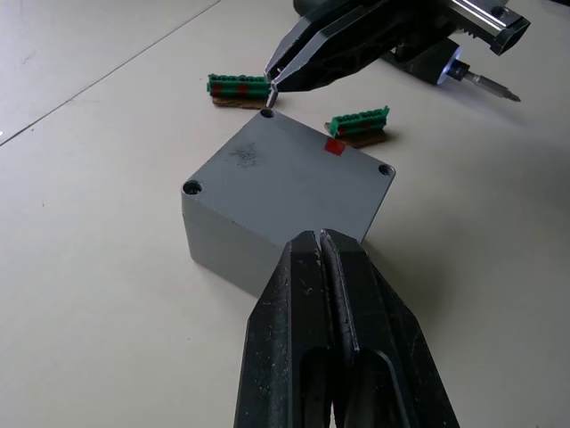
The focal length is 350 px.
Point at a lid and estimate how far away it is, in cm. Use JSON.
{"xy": [285, 168], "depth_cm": 16.2}
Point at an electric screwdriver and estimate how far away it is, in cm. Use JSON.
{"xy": [476, 76], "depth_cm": 31.9}
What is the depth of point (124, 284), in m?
0.17
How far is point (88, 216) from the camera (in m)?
0.20
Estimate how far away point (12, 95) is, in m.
0.24
